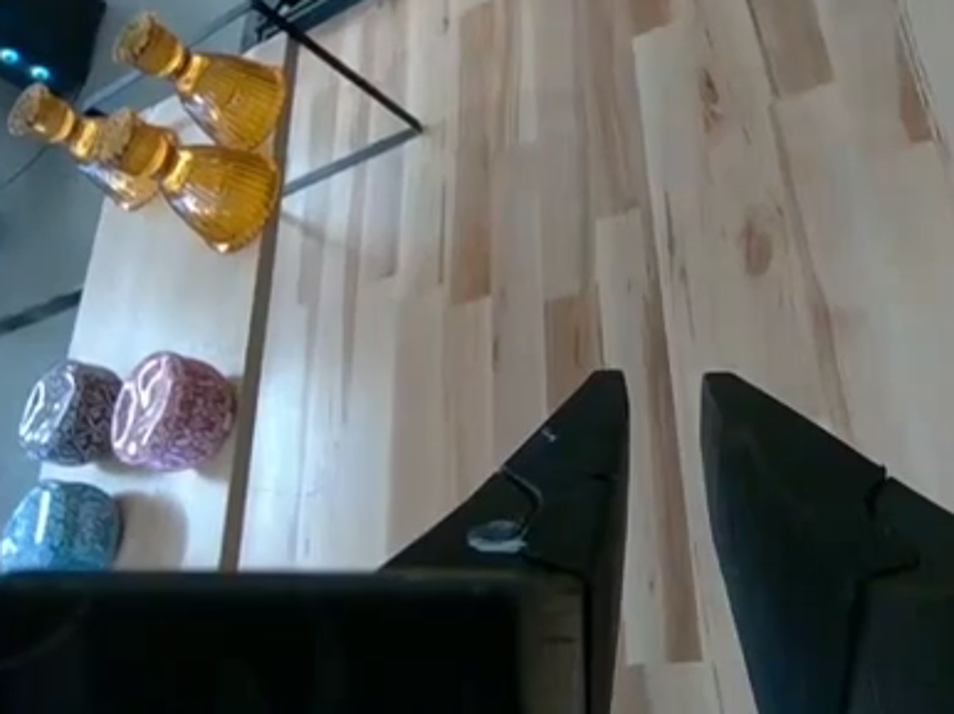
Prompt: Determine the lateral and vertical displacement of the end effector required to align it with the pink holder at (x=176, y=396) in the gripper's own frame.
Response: left: 22.5 centimeters and down: 14.2 centimeters

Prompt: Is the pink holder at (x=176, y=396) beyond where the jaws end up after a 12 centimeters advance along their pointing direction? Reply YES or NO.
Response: YES

